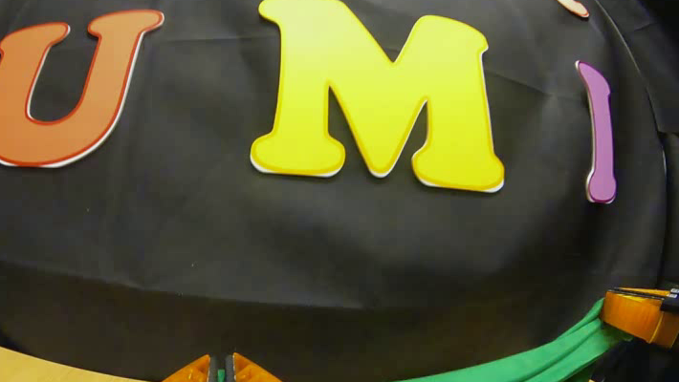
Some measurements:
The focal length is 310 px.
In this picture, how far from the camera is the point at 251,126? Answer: Around 34.0 cm.
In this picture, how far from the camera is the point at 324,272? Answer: Around 33.6 cm.
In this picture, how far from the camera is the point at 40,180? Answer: Around 25.1 cm.
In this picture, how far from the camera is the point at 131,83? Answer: Around 30.6 cm.
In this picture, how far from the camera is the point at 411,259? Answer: Around 35.8 cm.
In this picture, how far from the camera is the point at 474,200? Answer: Around 38.6 cm.
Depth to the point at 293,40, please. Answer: Somewhere near 35.7 cm.
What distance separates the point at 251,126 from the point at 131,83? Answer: 17.7 cm
